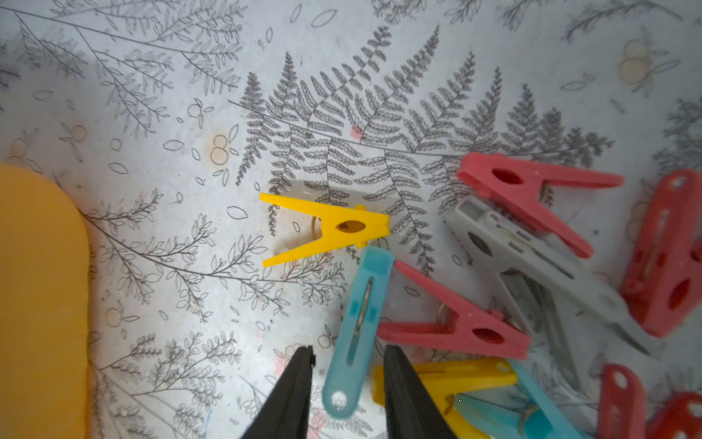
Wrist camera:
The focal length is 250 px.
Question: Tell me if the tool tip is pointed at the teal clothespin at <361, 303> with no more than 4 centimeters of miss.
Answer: Yep.

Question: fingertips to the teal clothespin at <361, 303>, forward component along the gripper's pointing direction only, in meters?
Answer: About 0.010 meters.

